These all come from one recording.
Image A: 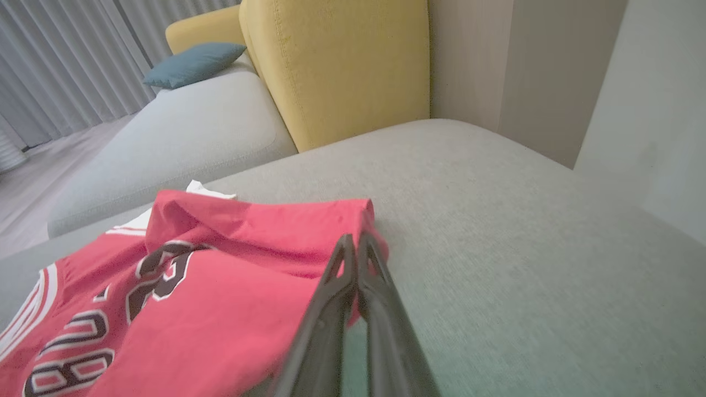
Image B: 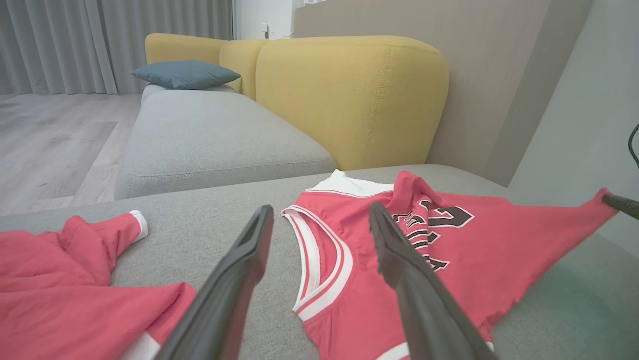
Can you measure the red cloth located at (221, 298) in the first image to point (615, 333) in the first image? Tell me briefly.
Close to 25.0 centimetres.
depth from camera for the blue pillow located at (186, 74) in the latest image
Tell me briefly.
Maybe 140.9 centimetres.
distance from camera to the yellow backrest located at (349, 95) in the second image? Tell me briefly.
71.5 centimetres from the camera.
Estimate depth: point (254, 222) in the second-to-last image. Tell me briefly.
It's roughly 25.3 centimetres from the lens.
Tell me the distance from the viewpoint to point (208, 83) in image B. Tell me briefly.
150.3 centimetres.
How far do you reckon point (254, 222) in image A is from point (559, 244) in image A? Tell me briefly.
About 26.3 centimetres, straight-line.
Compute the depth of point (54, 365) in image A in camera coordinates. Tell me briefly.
Point (54, 365) in image A sits about 17.5 centimetres away.
